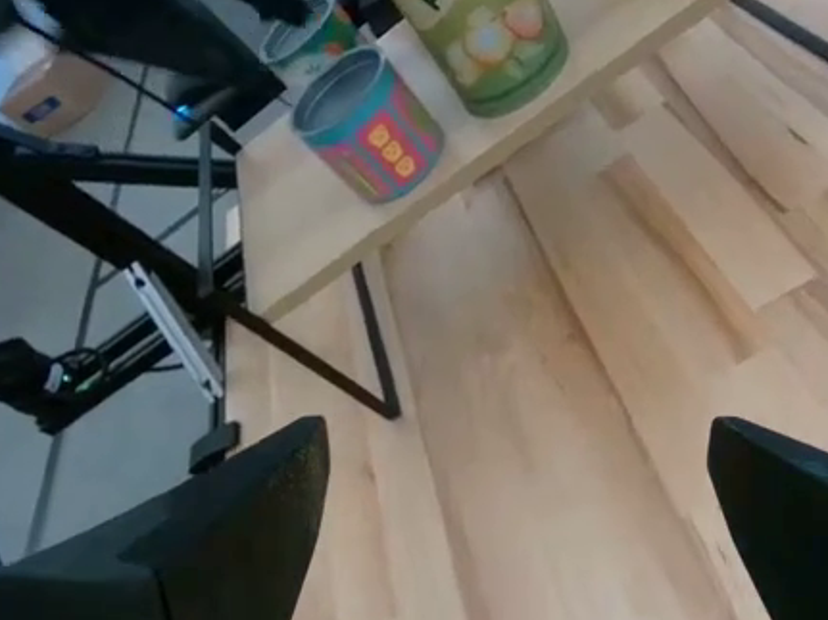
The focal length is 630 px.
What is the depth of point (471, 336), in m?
0.47
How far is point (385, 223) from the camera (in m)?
0.35
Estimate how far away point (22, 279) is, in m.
3.55
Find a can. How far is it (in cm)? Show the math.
Location: (365, 125)
Opposite edges: (323, 75), (418, 183)
Size in pixels = √((418 - 323)² + (183 - 75)²) = 144 px
Actual size ≈ 7.8 cm
Depth = focal length × actual size / size in pixels = 630 × 7.8 / 144 = 34.1 cm
